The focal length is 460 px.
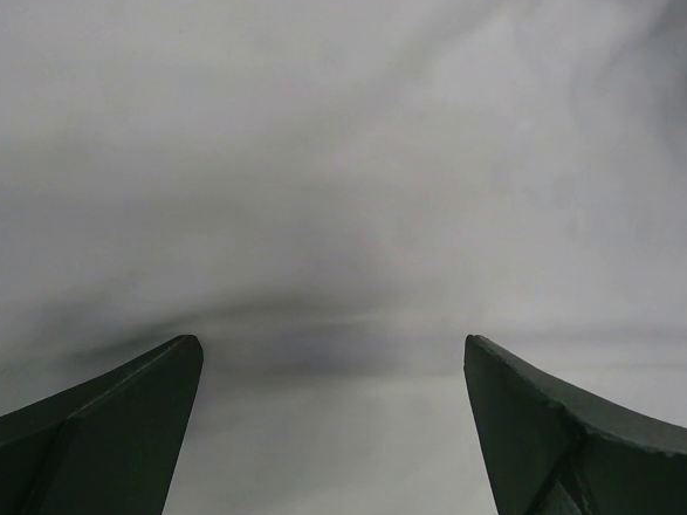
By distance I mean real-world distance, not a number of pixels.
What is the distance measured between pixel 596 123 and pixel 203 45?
0.598ft

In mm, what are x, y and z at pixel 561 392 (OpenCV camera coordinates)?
(45, 28, 93)

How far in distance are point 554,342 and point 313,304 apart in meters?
0.136

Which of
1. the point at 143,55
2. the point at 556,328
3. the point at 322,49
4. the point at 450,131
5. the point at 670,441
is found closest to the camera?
the point at 670,441

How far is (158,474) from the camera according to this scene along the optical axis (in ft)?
0.377

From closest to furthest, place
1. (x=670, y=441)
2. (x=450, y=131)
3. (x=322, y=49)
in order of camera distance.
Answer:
(x=670, y=441), (x=322, y=49), (x=450, y=131)

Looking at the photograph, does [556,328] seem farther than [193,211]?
Yes

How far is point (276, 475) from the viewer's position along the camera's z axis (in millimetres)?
173

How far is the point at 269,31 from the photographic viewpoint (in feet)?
0.484

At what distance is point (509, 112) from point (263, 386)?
0.493ft

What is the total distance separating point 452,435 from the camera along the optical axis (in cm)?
20.8

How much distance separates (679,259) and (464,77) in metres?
0.189

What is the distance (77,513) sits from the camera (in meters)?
0.081

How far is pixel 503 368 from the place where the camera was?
109mm

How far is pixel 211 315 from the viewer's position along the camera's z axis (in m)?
0.153

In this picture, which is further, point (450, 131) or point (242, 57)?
point (450, 131)

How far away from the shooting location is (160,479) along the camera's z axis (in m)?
0.116

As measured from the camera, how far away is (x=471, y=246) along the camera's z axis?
196mm

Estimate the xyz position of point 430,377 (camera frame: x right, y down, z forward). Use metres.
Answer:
(0.038, 0.053, 0.197)

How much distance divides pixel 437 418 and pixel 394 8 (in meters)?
0.168

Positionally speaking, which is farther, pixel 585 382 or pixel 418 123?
pixel 585 382

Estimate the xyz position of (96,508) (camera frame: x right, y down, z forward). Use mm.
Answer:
(-48, 49, 87)

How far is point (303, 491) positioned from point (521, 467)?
0.109 m
